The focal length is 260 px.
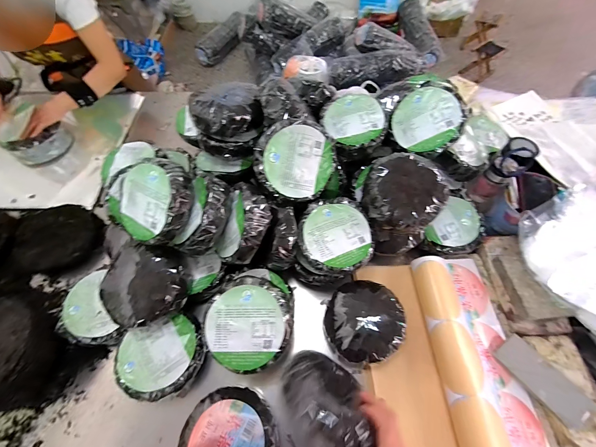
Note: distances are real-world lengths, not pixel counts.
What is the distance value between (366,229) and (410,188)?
12.8 centimetres

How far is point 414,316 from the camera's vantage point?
2.042 ft

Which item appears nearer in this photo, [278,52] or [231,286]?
[231,286]

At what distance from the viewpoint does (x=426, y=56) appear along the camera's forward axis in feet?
6.663

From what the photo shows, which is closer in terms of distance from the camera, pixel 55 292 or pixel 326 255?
pixel 326 255

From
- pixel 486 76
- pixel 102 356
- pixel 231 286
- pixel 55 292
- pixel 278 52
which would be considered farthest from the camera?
pixel 486 76

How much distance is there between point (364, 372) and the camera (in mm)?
584

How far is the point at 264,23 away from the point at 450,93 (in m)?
1.853

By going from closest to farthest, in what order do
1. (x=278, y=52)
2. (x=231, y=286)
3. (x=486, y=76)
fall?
1. (x=231, y=286)
2. (x=278, y=52)
3. (x=486, y=76)

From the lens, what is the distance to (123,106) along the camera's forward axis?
1.145m

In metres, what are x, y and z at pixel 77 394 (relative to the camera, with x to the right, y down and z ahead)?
(-0.480, 0.372, 0.579)

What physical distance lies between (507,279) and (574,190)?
0.290 m

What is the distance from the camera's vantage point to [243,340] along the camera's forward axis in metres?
0.508

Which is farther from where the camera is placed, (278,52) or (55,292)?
(278,52)

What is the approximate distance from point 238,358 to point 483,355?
52.3 centimetres

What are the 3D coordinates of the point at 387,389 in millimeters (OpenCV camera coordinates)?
(203, 375, 595)

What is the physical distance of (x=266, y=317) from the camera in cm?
51.8

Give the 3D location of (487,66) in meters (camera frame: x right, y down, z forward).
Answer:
(1.518, -1.258, 2.120)

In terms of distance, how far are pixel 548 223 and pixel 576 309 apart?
187mm

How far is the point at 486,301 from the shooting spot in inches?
24.71

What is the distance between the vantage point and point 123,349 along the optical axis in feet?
1.832

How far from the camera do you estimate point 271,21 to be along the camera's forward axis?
1.955 m

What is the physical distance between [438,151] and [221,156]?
0.542 meters
